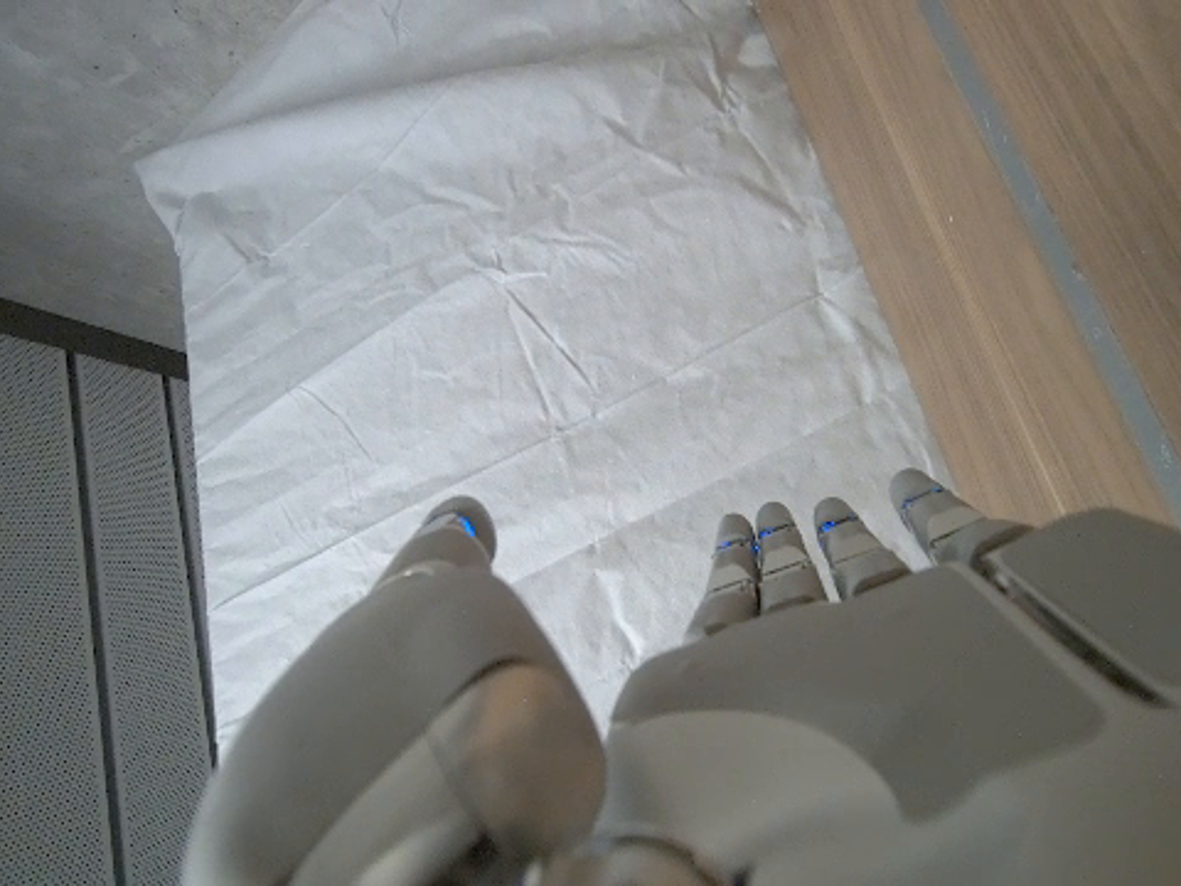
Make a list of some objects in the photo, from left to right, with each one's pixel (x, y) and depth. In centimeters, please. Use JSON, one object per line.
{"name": "grey perforated metal panel", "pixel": [156, 702], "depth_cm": 118.5}
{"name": "grey perforated metal panel", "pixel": [178, 392], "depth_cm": 142.1}
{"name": "white cloth sheet", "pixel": [586, 271], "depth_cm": 57.7}

